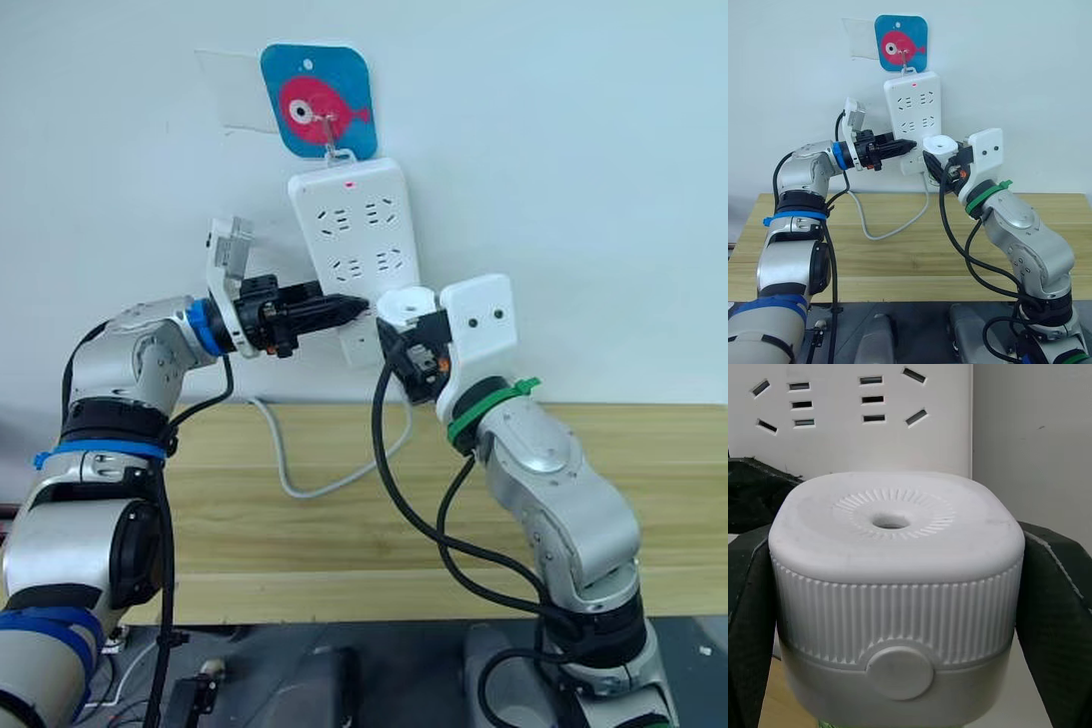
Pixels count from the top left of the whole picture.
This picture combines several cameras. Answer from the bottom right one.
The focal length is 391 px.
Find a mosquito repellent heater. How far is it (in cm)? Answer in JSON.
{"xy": [897, 585], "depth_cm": 7.0}
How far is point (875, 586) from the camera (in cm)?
7.0
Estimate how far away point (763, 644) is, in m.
0.08
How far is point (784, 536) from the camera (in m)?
0.08
